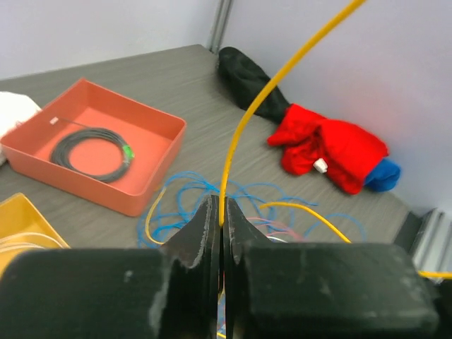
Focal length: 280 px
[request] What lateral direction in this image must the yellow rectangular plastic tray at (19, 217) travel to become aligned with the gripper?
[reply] right
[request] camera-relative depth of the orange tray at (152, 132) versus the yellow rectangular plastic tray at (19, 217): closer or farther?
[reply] farther
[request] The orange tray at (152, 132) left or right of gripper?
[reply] left
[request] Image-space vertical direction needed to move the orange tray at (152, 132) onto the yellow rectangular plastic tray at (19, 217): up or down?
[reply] down
